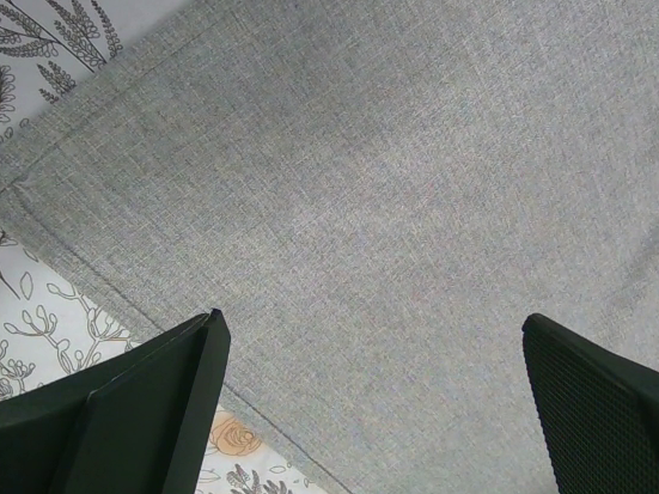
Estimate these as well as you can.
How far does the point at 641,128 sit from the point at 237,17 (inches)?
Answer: ~8.4 inches
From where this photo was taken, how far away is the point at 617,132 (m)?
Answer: ~0.259 meters
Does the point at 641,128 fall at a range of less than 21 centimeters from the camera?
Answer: no
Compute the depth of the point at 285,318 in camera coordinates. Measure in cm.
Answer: ~24.6 centimeters
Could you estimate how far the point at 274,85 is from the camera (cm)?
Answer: ~20.6 centimeters
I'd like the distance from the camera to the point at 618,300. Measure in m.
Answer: ~0.307 meters
